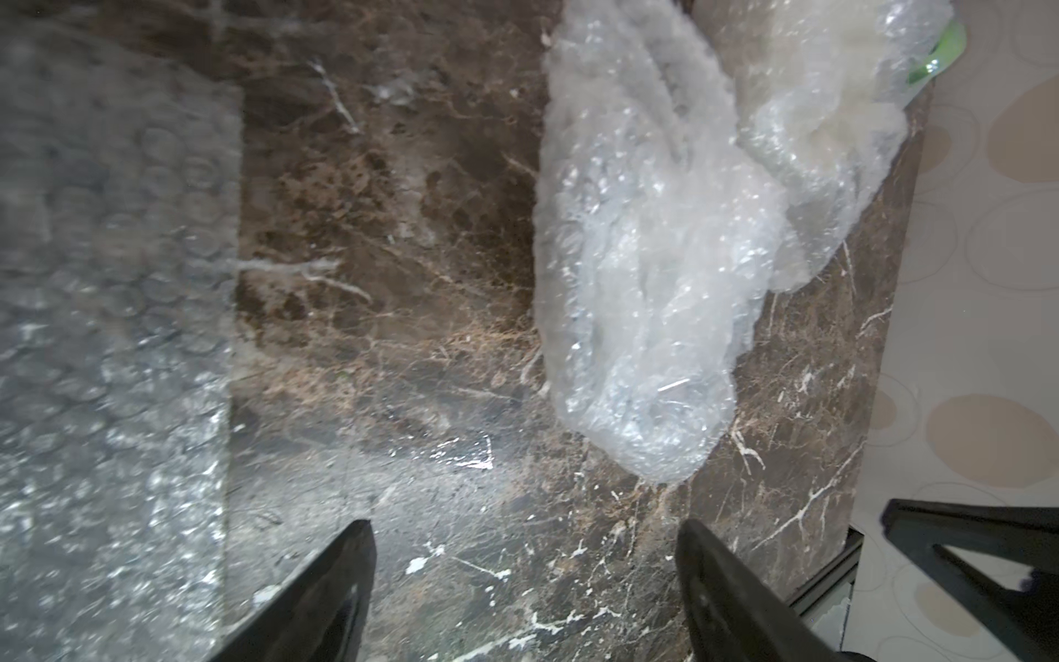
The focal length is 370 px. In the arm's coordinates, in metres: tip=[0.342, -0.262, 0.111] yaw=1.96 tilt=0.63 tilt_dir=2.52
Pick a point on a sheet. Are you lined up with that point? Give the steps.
Sheet: pixel (108, 343)
Spot straight below the gripper: (418, 416)
Gap right in the image: about -0.099 m
Gap up in the image: about 0.043 m
Image right, in the arm's axes = (cos(yaw), sin(yaw)) = (cos(1.96), sin(1.96)) = (-0.379, 0.925)
Image up, in the arm's axes = (-sin(yaw), cos(yaw)) = (-0.925, -0.379)
Move = gap right * image right + gap up * image up = -0.099 * (-0.379, 0.925) + 0.043 * (-0.925, -0.379) = (-0.002, -0.108) m
Goal = tip + move = (0.342, -0.262) + (-0.002, -0.108) = (0.340, -0.370) m
Distance to move = sqrt((-0.002)^2 + (-0.108)^2) = 0.108 m
Lined up (within 0.02 m)? 0.108 >= 0.02, so no
